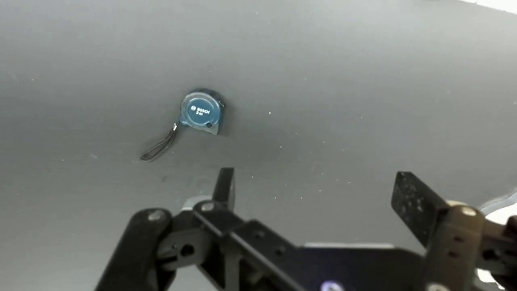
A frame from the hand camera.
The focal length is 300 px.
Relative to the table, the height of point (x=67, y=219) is zero inches.
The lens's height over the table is eighteen inches.
